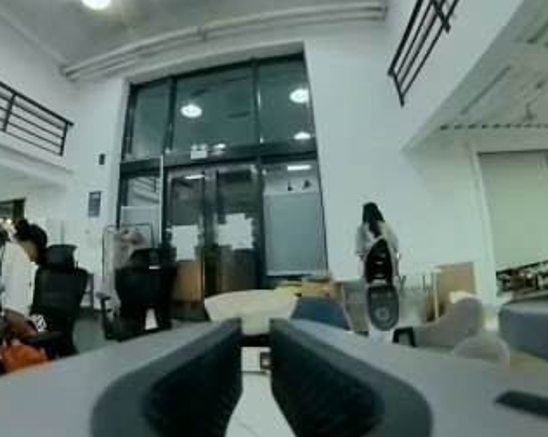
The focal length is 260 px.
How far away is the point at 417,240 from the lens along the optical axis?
10.517 feet

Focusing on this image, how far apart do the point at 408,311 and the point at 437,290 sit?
1.501ft

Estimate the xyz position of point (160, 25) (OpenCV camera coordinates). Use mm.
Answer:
(-2085, -3576, 3843)

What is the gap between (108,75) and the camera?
410.7cm

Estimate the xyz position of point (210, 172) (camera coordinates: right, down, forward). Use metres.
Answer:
(-0.979, -0.707, 3.930)

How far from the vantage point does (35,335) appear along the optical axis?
0.904m

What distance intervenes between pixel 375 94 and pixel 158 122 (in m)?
3.680

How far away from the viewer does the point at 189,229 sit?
12.639ft

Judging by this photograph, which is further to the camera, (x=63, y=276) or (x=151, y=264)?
(x=151, y=264)

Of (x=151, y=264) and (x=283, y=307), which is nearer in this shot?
(x=283, y=307)

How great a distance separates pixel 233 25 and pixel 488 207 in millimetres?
4727

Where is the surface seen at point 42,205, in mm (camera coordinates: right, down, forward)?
(-4376, -157, 3940)

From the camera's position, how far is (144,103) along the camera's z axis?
14.352 feet

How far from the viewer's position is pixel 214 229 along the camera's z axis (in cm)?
381.0

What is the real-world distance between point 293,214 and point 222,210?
3.441ft

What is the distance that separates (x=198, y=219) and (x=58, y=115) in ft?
10.993

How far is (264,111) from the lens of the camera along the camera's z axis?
4.028 meters

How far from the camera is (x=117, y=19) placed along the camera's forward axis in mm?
3606

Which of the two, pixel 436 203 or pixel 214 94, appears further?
pixel 214 94

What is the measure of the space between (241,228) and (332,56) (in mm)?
3035

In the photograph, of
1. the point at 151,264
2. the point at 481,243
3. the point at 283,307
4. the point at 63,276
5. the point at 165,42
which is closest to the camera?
the point at 283,307

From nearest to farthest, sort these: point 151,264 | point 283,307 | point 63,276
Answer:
point 283,307
point 63,276
point 151,264

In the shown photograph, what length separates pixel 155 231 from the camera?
12.761 ft
